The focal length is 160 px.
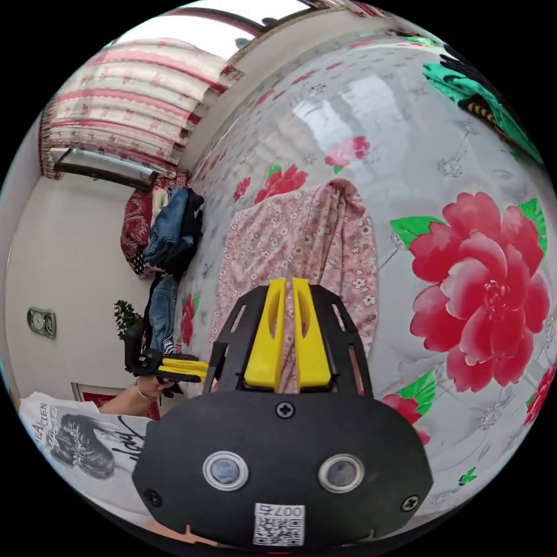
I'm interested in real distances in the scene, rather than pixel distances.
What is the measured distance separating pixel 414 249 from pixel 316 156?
9.78 inches

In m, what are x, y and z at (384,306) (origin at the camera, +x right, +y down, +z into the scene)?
(0.114, 0.023, 0.149)

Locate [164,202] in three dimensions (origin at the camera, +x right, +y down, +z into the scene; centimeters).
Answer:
(-65.2, -47.9, 74.5)

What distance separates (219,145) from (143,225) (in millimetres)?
1026

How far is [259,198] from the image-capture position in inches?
14.14

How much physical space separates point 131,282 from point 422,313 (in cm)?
226.3

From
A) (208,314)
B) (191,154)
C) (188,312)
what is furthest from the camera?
(191,154)

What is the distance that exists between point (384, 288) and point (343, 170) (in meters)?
0.19

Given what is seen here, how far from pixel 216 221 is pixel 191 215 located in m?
0.14

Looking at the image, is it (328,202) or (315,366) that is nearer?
(315,366)

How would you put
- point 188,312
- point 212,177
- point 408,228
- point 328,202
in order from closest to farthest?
point 408,228 < point 328,202 < point 188,312 < point 212,177

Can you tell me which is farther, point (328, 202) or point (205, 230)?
point (205, 230)

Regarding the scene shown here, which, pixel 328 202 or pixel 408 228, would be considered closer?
pixel 408 228

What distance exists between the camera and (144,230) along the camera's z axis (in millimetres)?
1223

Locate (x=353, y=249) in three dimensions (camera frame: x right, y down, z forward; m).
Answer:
(0.094, -0.042, 0.182)

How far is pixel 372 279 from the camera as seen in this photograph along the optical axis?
163 mm

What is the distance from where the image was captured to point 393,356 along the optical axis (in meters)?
0.13

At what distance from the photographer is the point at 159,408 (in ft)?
4.05

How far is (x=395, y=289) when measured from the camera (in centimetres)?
14.4

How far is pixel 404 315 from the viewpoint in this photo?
133mm

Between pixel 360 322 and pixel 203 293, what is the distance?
0.45 meters

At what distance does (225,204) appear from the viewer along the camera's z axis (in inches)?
19.69

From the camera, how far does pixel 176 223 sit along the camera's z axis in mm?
516
